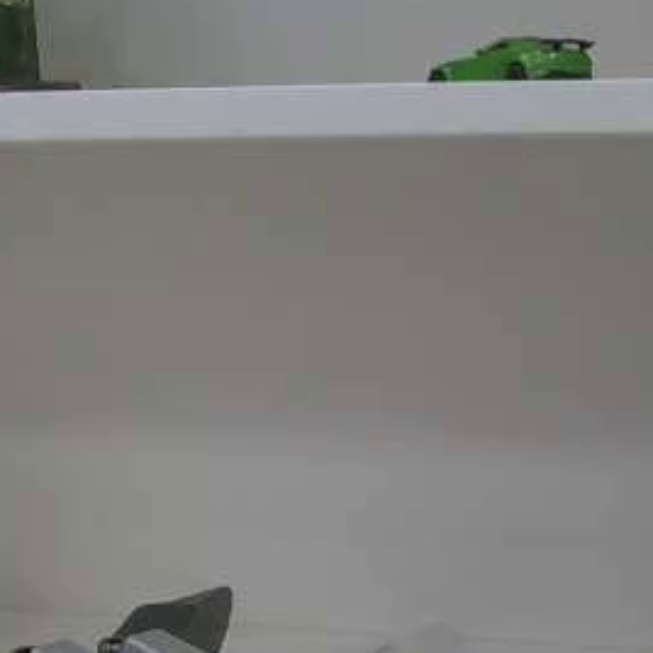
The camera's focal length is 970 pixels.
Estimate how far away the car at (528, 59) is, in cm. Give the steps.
Real span ≈ 6.6 cm
Opposite edges: (449, 59), (593, 59)
Span in pixels = 593 - 449 = 144 px
Depth = focal length × real span / span in pixels = 970 × 6.6 / 144 = 44.5 cm
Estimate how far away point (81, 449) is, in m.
0.662
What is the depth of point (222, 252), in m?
0.613
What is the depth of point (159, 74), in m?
0.593
